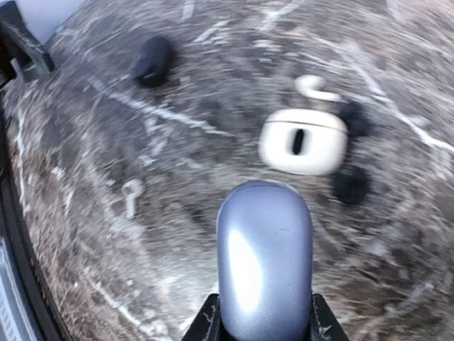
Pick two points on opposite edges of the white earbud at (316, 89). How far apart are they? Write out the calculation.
Actual size: about 1.8 cm
Edges: (315, 99), (319, 76)
Apparent size = sqrt((319 - 315)^2 + (99 - 76)^2) = 23 px
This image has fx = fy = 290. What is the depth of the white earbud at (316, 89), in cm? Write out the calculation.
Depth = focal length * actual size / apparent size = 290 * 1.8 / 23 = 22.7 cm
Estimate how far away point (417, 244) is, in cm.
16.0
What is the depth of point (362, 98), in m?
0.209
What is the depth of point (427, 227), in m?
0.162
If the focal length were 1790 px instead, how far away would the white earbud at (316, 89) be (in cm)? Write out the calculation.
Depth = focal length * actual size / apparent size = 1790 * 1.8 / 23 = 140.1 cm
